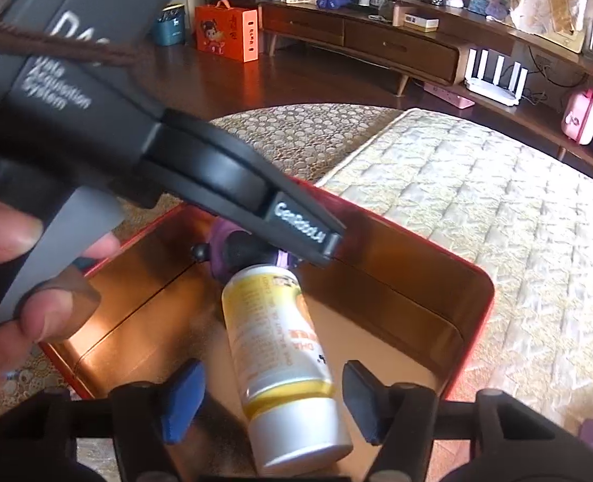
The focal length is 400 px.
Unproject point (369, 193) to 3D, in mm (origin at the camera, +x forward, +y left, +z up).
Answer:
(361, -67, 45)

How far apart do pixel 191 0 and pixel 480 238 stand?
274.2 cm

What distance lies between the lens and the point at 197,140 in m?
0.099

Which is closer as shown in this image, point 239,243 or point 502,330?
point 239,243

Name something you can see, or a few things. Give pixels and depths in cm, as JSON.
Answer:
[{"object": "can", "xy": [283, 364], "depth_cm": 17.4}]

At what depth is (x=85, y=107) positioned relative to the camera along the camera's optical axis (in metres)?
0.077

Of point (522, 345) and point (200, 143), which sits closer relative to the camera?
point (200, 143)

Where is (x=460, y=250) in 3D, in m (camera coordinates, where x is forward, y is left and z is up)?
(0.311, -0.137, -0.006)

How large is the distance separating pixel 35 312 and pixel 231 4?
8.182ft

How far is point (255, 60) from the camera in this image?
208.6 cm

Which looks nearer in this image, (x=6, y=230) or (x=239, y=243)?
(x=6, y=230)

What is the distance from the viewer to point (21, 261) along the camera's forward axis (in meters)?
0.099

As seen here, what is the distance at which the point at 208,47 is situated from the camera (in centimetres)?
220.6

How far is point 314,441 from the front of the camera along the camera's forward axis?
14.9 centimetres

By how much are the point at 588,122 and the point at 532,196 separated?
1.220m

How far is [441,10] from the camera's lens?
4.603 feet

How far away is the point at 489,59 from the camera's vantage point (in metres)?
1.450

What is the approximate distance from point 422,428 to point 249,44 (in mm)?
2273
